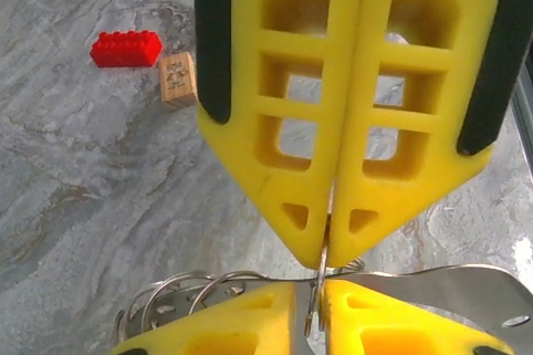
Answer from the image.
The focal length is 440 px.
Input: Would an arrow drawn from the gripper pointing toward the tan block at pixel (177, 79) aim to the right or left?
Output: left
Input: Is the gripper's right side, from the camera's view, the side facing the tan block at pixel (177, 79)?
Output: no
Input: Using clock directions with 12 straight ahead, is the red block at pixel (126, 48) nearer 9 o'clock or 3 o'clock for someone behind the camera facing the same way?
Output: 9 o'clock
